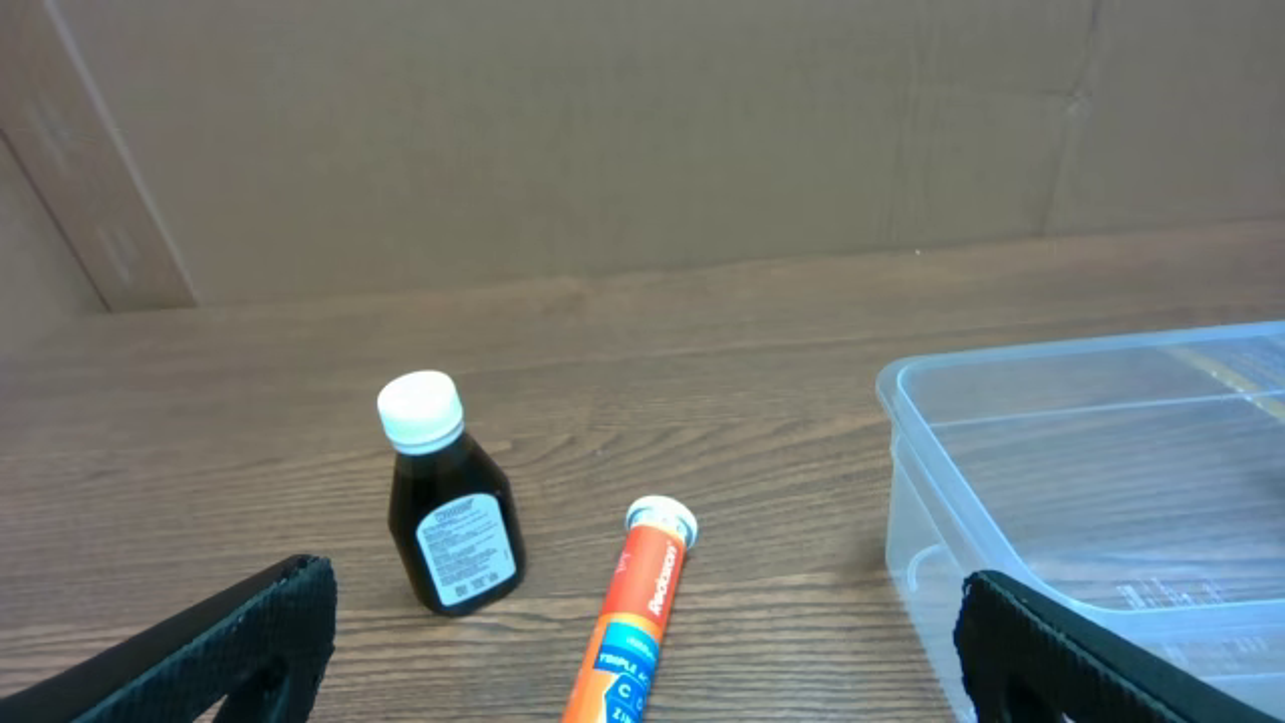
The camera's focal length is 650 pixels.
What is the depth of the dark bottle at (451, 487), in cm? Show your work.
Real size ~ 4.7 cm
Edges: (389, 512), (498, 470)
Size in pixels = sqrt((498 - 389)**2 + (512 - 470)**2) = 117 px
Distance from the camera = focal length * real size / size in pixels = 650 * 4.7 / 117 = 26.1 cm
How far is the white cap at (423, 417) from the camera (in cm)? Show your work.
Real size ~ 3.2 cm
Edges: (408, 373), (434, 450)
Size in pixels = sqrt((434 - 408)**2 + (450 - 373)**2) = 81 px
Distance from the camera = focal length * real size / size in pixels = 650 * 3.2 / 81 = 25.7 cm
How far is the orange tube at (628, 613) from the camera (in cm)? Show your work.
Real size ~ 2.6 cm
Edges: (602, 605), (665, 626)
Size in pixels = sqrt((665 - 602)**2 + (626 - 605)**2) = 66 px
Distance from the camera = focal length * real size / size in pixels = 650 * 2.6 / 66 = 25.6 cm
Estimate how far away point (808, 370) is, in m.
0.446
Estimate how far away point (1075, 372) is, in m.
0.267
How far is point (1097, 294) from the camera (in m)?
0.504
